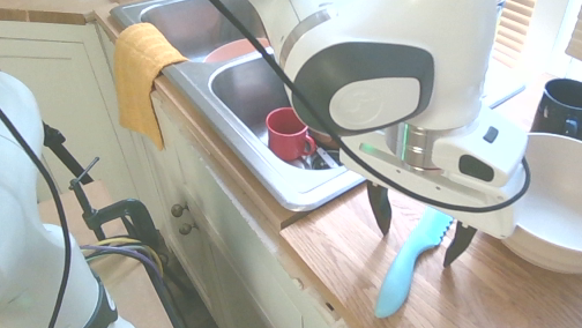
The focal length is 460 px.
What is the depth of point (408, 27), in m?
0.331
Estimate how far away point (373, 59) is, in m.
0.322
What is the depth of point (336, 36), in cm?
32.8
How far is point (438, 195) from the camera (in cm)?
46.0
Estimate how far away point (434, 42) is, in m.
0.339
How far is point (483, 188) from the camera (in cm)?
40.7
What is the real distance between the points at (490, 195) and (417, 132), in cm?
9.5
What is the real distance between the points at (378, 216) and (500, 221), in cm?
16.3
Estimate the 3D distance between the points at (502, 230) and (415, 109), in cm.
17.0
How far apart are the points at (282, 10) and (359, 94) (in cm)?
11.9
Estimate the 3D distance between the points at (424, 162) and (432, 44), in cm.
12.2
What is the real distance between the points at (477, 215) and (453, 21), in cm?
20.6
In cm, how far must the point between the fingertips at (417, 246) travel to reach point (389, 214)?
5.2
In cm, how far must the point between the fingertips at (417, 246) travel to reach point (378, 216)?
6.1
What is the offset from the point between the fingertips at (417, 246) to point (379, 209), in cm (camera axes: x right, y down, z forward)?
-4.8, -4.7, -1.1
